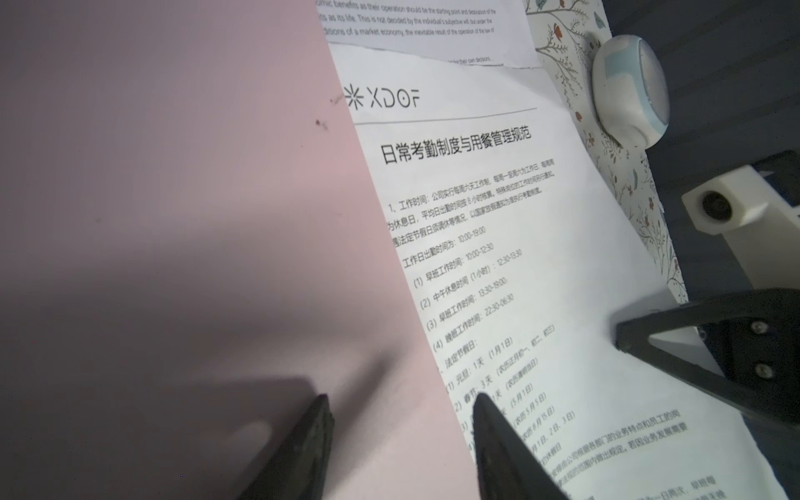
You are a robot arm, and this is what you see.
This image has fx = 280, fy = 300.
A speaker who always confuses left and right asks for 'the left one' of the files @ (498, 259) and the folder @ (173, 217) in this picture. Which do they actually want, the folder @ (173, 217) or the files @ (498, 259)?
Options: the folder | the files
the files
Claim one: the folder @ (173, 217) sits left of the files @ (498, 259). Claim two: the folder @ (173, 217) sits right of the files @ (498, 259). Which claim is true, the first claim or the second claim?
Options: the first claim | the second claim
the first claim
